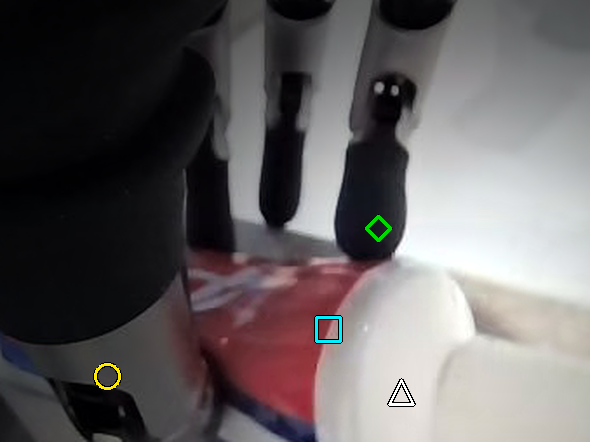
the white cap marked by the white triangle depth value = 10.1 cm
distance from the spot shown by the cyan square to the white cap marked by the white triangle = 1.7 cm
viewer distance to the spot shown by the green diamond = 14.5 cm
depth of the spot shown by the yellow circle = 8.6 cm
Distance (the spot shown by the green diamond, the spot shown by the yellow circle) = 8.3 cm
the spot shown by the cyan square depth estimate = 10.2 cm
